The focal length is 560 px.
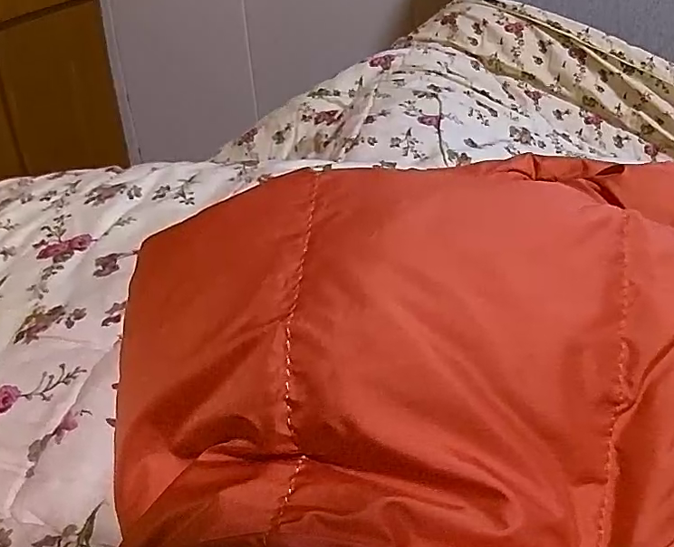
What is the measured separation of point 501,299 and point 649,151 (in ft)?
2.615

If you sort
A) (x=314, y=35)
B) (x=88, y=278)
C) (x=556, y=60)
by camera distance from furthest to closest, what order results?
(x=314, y=35), (x=556, y=60), (x=88, y=278)

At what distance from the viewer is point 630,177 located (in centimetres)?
17.3

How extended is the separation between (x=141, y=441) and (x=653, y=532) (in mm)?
109

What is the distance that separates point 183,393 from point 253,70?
136.5 centimetres

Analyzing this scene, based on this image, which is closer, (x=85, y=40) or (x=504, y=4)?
(x=504, y=4)

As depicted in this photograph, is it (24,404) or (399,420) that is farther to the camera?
(24,404)

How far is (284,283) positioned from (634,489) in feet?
0.275

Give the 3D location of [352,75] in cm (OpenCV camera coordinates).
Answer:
(1.6, -23.6, 63.2)

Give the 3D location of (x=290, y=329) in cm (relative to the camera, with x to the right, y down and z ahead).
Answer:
(-0.9, 1.1, 10.8)

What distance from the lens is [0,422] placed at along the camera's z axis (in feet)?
0.563

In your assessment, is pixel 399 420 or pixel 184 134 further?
pixel 184 134

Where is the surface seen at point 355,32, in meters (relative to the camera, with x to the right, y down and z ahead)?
(0.035, -0.569, 1.217)

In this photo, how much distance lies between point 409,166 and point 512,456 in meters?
0.353

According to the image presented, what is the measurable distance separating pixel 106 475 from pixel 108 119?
5.032 ft

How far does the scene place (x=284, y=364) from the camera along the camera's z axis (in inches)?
4.13

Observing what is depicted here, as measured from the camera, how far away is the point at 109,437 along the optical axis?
160mm

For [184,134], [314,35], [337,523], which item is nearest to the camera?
[337,523]

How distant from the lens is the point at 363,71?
63.0cm

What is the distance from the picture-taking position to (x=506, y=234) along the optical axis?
0.120 meters

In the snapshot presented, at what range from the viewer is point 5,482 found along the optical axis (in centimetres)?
14.8

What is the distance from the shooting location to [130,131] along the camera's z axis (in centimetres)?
155.7

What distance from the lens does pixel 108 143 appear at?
4.888 ft
